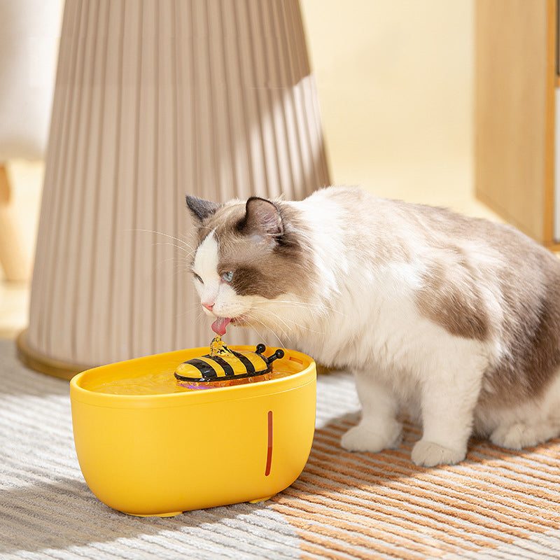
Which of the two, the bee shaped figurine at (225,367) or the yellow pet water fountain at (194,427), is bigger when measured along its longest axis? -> bigger is the yellow pet water fountain
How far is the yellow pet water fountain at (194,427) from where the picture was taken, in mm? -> It's about 1035 millimetres away.
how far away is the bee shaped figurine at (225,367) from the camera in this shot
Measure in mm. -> I'd say 1069 millimetres.
